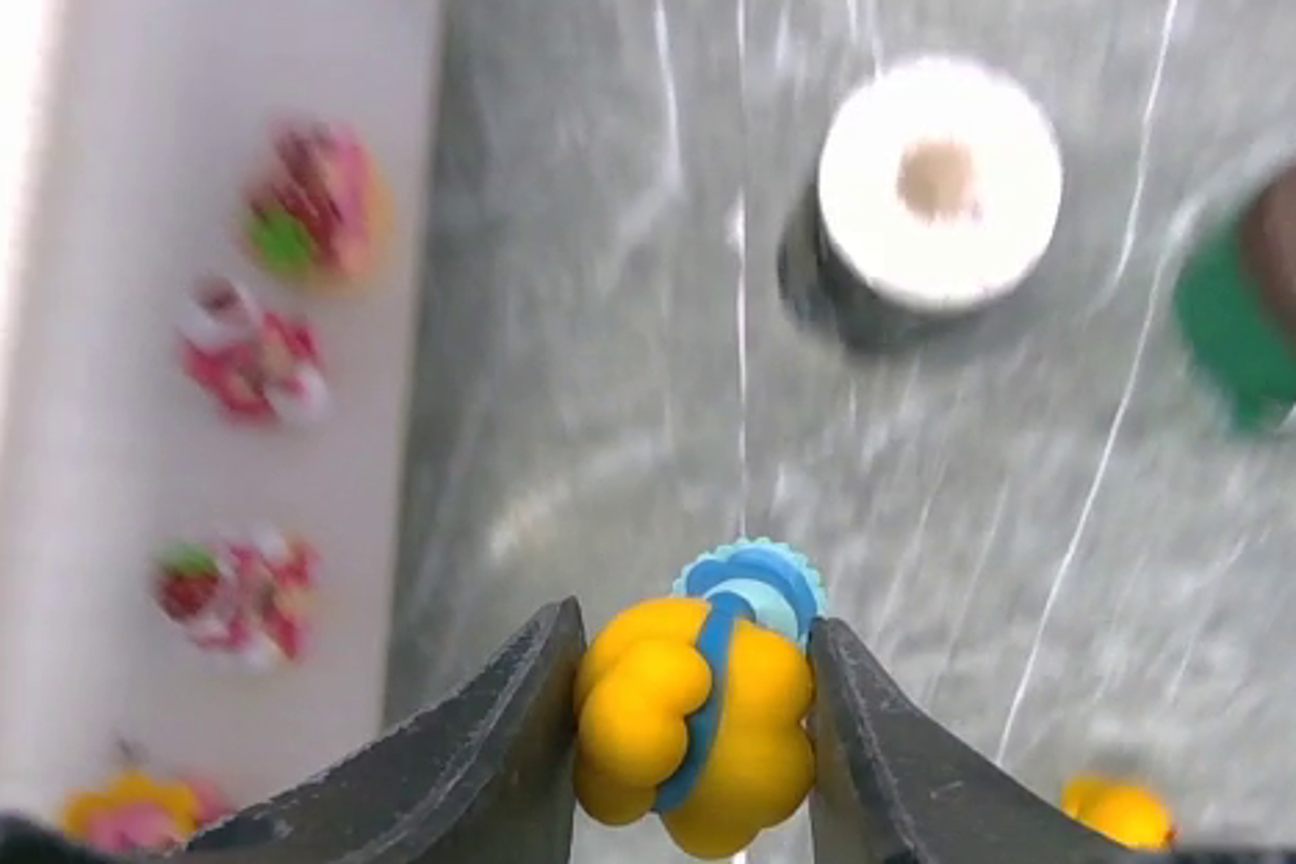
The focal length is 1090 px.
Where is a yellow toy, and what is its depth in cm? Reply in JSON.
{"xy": [1128, 815], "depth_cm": 47.2}
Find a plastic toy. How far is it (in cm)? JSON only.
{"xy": [699, 677], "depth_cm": 12.4}
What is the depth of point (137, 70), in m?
0.44
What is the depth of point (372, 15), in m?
0.45
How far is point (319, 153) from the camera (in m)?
0.41
